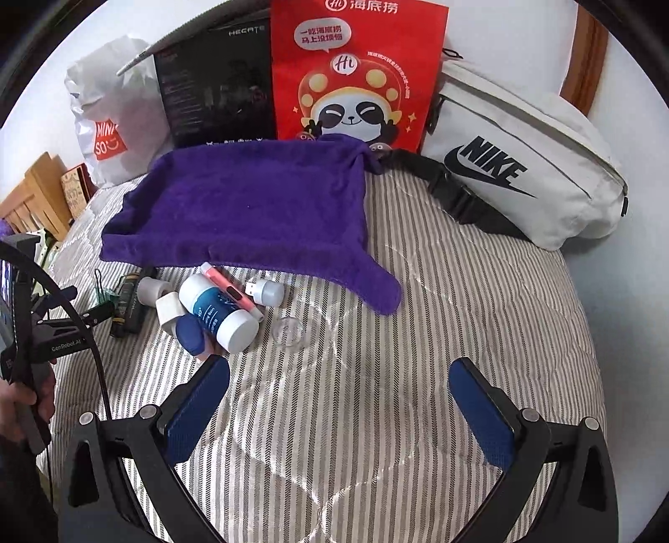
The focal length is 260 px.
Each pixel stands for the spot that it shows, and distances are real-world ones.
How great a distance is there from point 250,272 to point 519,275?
1.043ft

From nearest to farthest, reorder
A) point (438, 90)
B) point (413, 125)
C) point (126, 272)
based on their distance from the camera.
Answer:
point (126, 272) → point (438, 90) → point (413, 125)

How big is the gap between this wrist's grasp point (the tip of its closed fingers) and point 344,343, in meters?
0.085

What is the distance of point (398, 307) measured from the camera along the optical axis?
0.767 feet

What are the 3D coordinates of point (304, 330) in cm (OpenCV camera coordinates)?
(-3.0, 4.0, 21.8)

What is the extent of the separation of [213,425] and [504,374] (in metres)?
0.262

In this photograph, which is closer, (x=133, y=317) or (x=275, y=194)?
(x=133, y=317)

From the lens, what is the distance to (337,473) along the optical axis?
0.500 ft

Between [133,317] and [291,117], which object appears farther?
[291,117]

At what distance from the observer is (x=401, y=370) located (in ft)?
0.659

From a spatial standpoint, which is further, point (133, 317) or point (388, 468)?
point (133, 317)

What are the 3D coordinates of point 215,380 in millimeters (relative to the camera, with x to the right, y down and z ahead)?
(-50, 39, 90)

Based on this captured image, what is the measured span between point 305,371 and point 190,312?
0.108 m

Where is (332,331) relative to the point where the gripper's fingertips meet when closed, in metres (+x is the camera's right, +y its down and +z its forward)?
(-0.008, 0.005, 0.090)

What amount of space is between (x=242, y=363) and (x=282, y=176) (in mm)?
254

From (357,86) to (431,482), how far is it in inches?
17.72

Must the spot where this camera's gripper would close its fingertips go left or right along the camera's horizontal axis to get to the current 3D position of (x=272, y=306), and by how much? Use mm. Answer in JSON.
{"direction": "left", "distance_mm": 61}

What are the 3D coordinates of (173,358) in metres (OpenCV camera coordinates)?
(-0.153, 0.068, 0.193)

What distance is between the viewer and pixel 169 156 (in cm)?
32.8

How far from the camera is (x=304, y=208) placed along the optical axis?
0.972ft

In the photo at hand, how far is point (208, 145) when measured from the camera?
1.095ft

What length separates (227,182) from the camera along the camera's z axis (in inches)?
12.79

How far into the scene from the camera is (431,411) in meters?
0.182

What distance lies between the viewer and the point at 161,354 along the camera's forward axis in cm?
19.4

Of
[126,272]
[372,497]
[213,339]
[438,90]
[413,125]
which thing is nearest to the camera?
[372,497]

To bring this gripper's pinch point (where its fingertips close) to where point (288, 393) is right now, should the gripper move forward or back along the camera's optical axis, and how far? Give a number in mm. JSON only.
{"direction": "forward", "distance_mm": 58}

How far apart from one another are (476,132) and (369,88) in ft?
0.521
